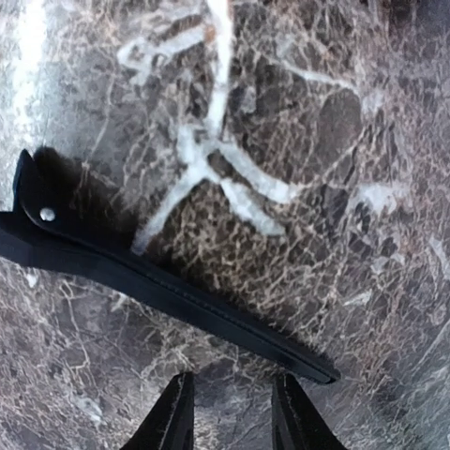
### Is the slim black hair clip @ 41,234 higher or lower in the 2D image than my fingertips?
The slim black hair clip @ 41,234 is higher in the 2D image.

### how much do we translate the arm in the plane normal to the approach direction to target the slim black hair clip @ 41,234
I'd say 4.6 cm to the left and 5.6 cm up.

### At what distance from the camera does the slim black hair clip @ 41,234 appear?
I'd estimate 6.8 cm.

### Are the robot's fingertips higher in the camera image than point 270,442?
Yes.

